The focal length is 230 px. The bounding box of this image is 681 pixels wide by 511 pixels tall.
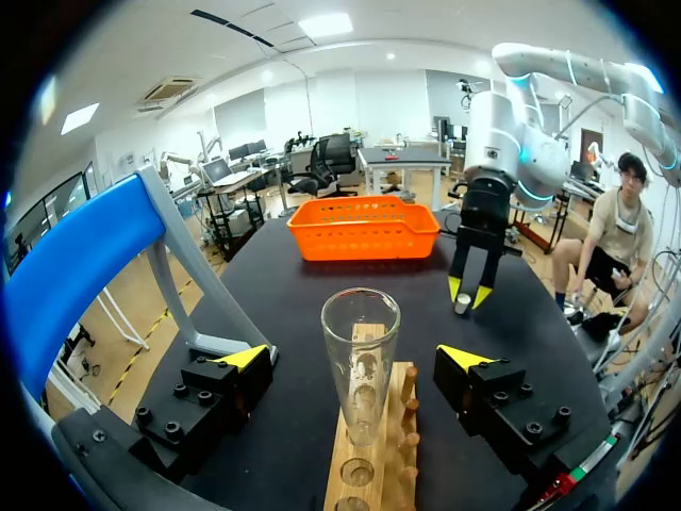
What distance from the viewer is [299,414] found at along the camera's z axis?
0.210 metres

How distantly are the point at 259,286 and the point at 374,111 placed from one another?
5.002 meters

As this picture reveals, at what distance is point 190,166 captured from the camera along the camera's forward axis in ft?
6.252

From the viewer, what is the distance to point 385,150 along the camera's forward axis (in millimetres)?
2234

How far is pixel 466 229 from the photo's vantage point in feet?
0.953

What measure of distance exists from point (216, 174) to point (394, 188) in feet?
6.476

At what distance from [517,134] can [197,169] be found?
2783mm

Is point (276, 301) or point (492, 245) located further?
point (276, 301)

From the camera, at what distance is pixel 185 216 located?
12.232 feet

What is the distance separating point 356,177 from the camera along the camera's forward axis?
12.360ft

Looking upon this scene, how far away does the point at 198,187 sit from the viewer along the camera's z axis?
249.6cm

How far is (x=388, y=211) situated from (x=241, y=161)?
5476 mm

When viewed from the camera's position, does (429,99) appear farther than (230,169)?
Yes

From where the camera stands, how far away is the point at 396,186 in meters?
2.608

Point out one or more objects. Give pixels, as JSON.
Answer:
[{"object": "clear test tube", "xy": [359, 358]}, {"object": "wooden rack", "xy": [371, 468]}]

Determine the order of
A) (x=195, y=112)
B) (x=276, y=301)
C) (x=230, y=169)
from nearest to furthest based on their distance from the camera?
(x=276, y=301), (x=230, y=169), (x=195, y=112)

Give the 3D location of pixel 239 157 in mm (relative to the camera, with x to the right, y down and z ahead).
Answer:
(-2815, -2776, 4735)

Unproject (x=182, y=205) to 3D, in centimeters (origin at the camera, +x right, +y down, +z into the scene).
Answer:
(-351.1, -126.3, 361.7)
